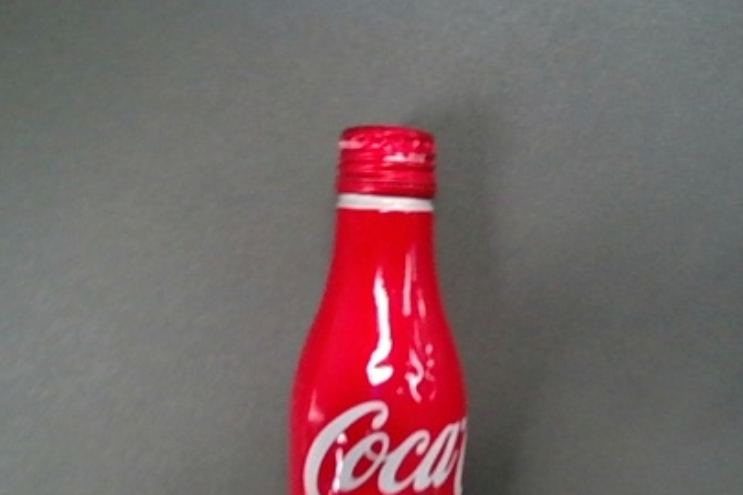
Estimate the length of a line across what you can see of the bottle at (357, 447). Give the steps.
Actual span: about 4.9 cm
Opposite edges: (288, 446), (464, 449)
Span in pixels = sqrt((464 - 288)^2 + (449 - 446)^2) = 176 px
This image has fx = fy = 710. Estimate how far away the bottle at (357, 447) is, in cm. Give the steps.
Distance from the camera = focal length * actual span / span in pixels = 710 * 4.9 / 176 = 19.8 cm
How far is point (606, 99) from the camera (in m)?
0.213
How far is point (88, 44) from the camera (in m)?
0.225
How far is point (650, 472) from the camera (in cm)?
22.9
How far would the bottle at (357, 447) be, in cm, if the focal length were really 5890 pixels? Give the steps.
Distance from the camera = focal length * actual span / span in pixels = 5890 * 4.9 / 176 = 164.0 cm
